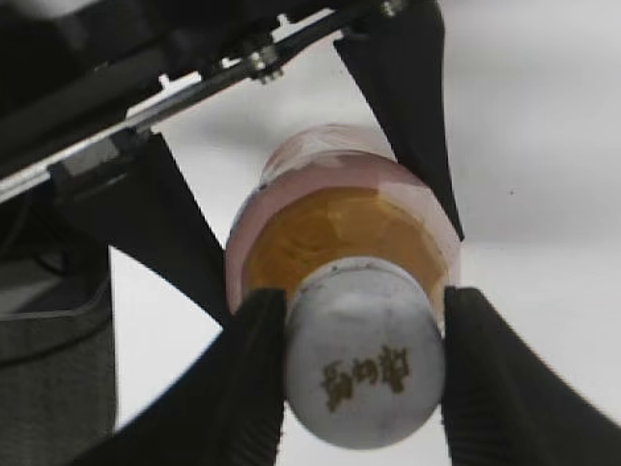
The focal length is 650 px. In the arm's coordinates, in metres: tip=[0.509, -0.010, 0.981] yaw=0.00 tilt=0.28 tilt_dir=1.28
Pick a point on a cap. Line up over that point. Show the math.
Cap: pixel (364, 366)
Going straight down, the gripper lands at: (366, 338)
Gap right in the picture ≈ -0.002 m
Gap up in the picture ≈ 0.001 m
Picture right, in the arm's axes = (cos(yaw), sin(yaw)) = (cos(0.00), sin(0.00)) = (1.000, 0.000)
Picture up, in the arm's axes = (-sin(yaw), cos(yaw)) = (0.000, 1.000)
Move = gap right × picture right + gap up × picture up = -0.002 × (1.000, 0.000) + 0.001 × (0.000, 1.000) = (-0.002, 0.001) m
Goal = tip + move = (0.509, -0.010) + (-0.002, 0.001) = (0.507, -0.009) m
Length of the move = √((-0.002)² + 0.001²) = 0.002 m
Lined up already (within 0.02 m)? 0.002 < 0.02, so yes
